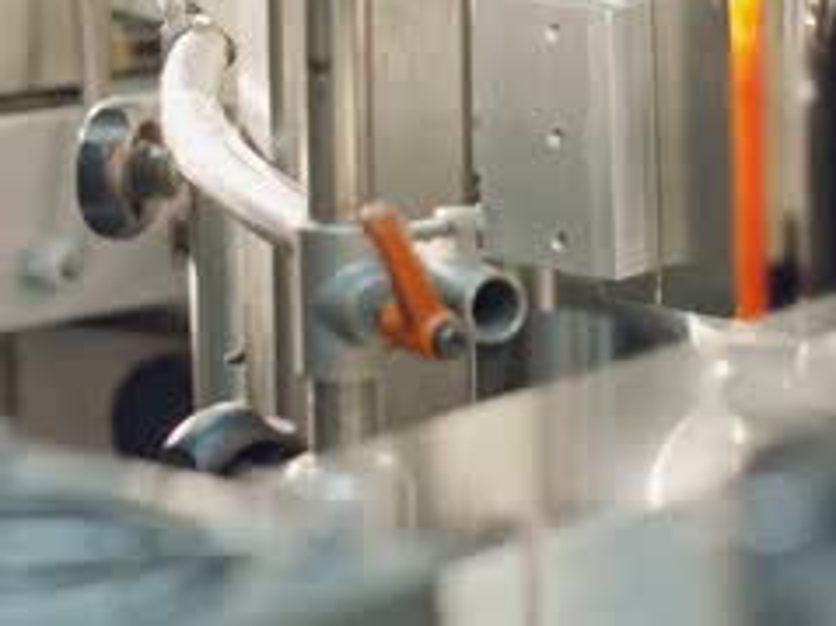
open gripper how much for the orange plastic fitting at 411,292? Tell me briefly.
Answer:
roughly 0.02m
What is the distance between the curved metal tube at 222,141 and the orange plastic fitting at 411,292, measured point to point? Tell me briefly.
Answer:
approx 0.22m
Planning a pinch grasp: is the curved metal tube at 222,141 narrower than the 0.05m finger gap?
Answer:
Yes
